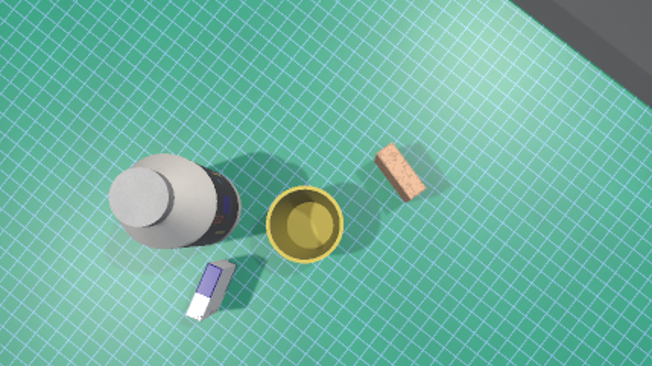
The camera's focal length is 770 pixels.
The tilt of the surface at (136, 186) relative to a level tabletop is 0 degrees.
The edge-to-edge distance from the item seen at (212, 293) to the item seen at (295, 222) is 35 mm.
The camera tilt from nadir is 4 degrees.
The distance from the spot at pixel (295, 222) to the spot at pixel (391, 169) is 91 mm.
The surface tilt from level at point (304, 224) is 0 degrees.
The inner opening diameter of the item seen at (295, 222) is 45 mm.
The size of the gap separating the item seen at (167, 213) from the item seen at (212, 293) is 13 mm.
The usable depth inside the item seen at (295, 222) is 63 mm.
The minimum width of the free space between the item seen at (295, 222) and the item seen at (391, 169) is 40 mm.
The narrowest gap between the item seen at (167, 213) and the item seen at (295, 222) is 26 mm.
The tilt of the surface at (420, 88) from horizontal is 0 degrees.
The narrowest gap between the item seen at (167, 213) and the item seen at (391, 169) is 100 mm.
